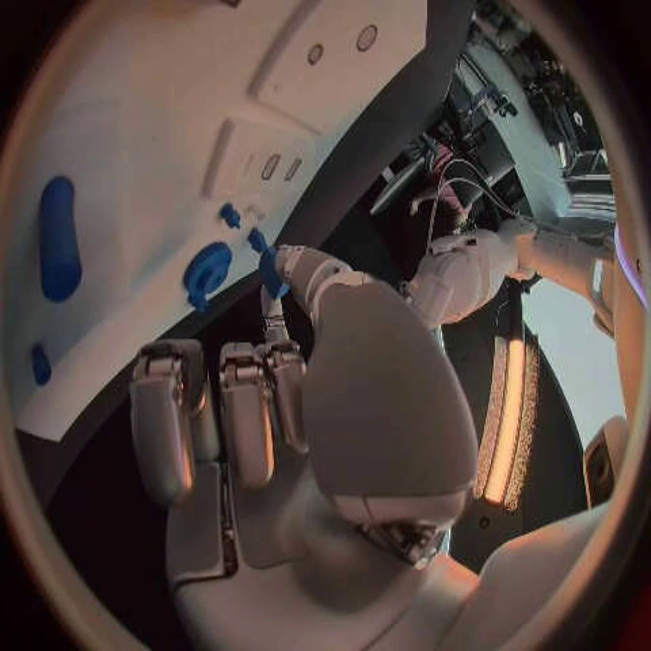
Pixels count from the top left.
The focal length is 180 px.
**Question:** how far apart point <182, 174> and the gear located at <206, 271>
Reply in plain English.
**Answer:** That's roughly 10.3 centimeters.

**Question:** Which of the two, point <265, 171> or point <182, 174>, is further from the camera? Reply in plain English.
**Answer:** The more distant is point <265, 171>.

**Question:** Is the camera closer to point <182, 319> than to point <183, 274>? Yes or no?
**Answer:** No

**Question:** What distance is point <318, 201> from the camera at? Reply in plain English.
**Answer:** The depth is 32.8 centimeters.

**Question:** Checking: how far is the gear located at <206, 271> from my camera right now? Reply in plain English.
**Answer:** About 16.9 centimeters from the camera.

